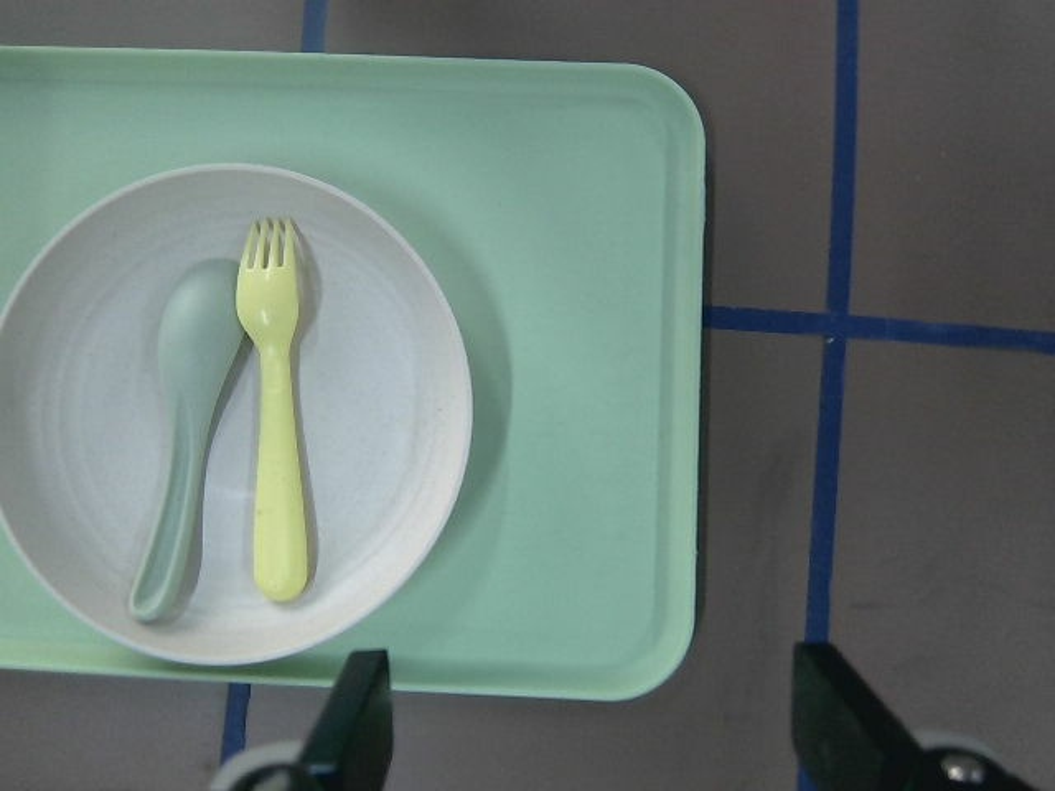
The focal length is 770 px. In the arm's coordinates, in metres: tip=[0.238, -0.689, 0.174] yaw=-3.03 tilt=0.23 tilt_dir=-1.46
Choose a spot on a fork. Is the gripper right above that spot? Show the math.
Fork: pixel (279, 445)
Going straight down, the gripper lands at: (565, 585)
Offset right in the picture ≈ -0.116 m
Offset up in the picture ≈ 0.061 m
Picture right, in the arm's axes = (cos(yaw), sin(yaw)) = (cos(-3.03), sin(-3.03)) = (-0.994, -0.111)
Picture up, in the arm's axes = (-sin(yaw), cos(yaw)) = (0.111, -0.994)
Move = offset right × picture right + offset up × picture up = -0.116 × (-0.994, -0.111) + 0.061 × (0.111, -0.994) = (0.122, -0.048) m
Target = tip + move = (0.238, -0.689) + (0.122, -0.048) = (0.360, -0.737) m
Length of the move = √(0.122² + (-0.048)²) = 0.131 m
Lined up (within 0.02 m)? 0.131 ≥ 0.02, so no
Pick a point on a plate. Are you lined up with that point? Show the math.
Plate: pixel (388, 379)
Going straight down, the gripper lands at: (565, 585)
Offset right in the picture ≈ -0.073 m
Offset up in the picture ≈ 0.089 m
Picture right, in the arm's axes = (cos(yaw), sin(yaw)) = (cos(-3.03), sin(-3.03)) = (-0.994, -0.111)
Picture up, in the arm's axes = (-sin(yaw), cos(yaw)) = (0.111, -0.994)
Move = offset right × picture right + offset up × picture up = -0.073 × (-0.994, -0.111) + 0.089 × (0.111, -0.994) = (0.082, -0.080) m
Target = tip + move = (0.238, -0.689) + (0.082, -0.080) = (0.320, -0.769) m
Length of the move = √(0.082² + (-0.080)²) = 0.115 m
Lined up (within 0.02 m)? 0.115 ≥ 0.02, so no
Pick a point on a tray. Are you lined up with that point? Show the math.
Tray: pixel (577, 330)
Going straight down, the gripper lands at: (565, 585)
Offset right in the picture ≈ 0.009 m
Offset up in the picture ≈ 0.109 m
Picture right, in the arm's axes = (cos(yaw), sin(yaw)) = (cos(-3.03), sin(-3.03)) = (-0.994, -0.111)
Picture up, in the arm's axes = (-sin(yaw), cos(yaw)) = (0.111, -0.994)
Move = offset right × picture right + offset up × picture up = 0.009 × (-0.994, -0.111) + 0.109 × (0.111, -0.994) = (0.003, -0.109) m
Target = tip + move = (0.238, -0.689) + (0.003, -0.109) = (0.241, -0.798) m
Length of the move = √(0.003² + (-0.109)²) = 0.109 m
Lined up (within 0.02 m)? 0.109 ≥ 0.02, so no
